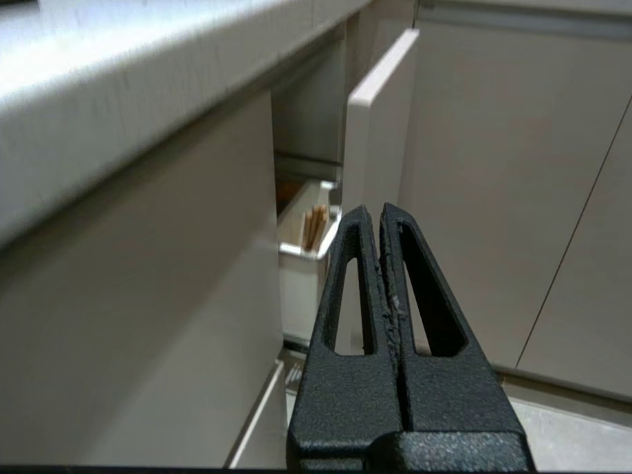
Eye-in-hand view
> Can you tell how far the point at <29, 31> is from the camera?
0.202 m
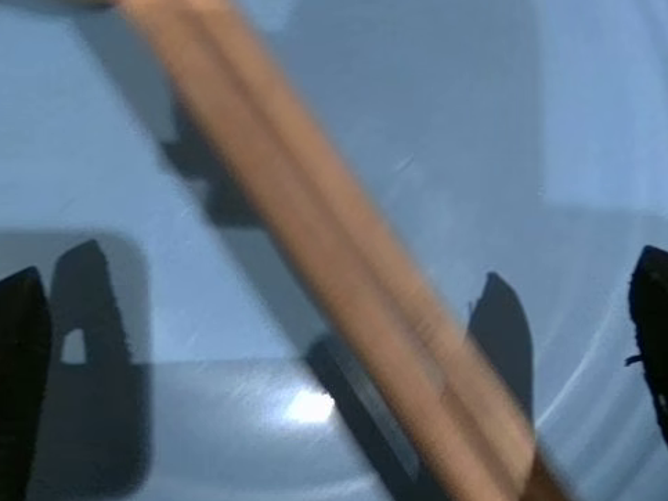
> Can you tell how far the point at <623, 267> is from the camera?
0.167 m
